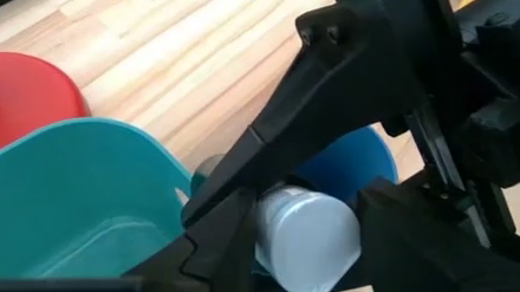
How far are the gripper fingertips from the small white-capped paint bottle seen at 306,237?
1.3 cm
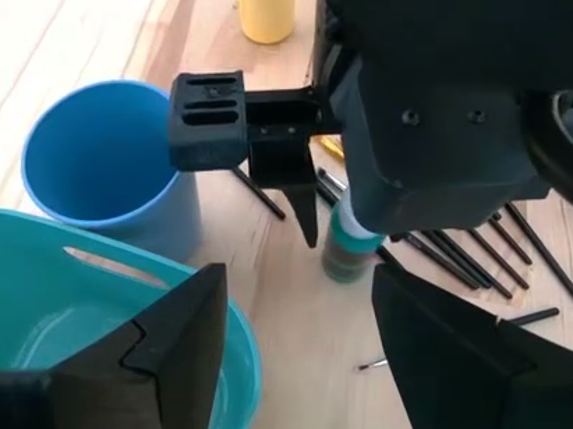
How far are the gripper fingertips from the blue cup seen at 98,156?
21.2 cm
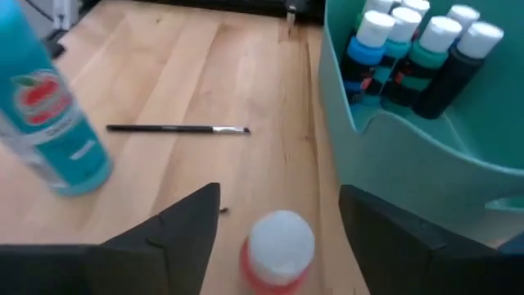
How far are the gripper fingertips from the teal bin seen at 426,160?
7.4 cm
